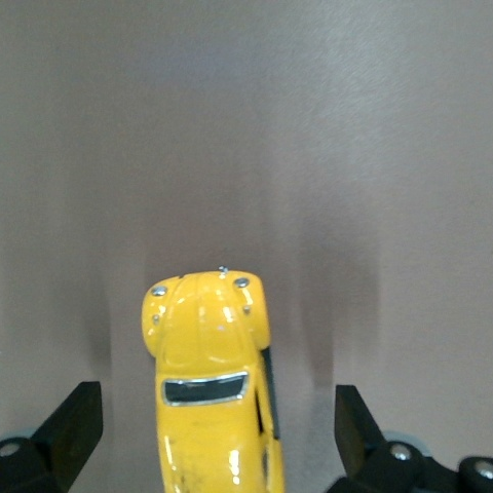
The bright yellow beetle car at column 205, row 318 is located 4.7 centimetres from the end effector's fingertips.
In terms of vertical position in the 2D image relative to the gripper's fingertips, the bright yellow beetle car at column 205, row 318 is further up.
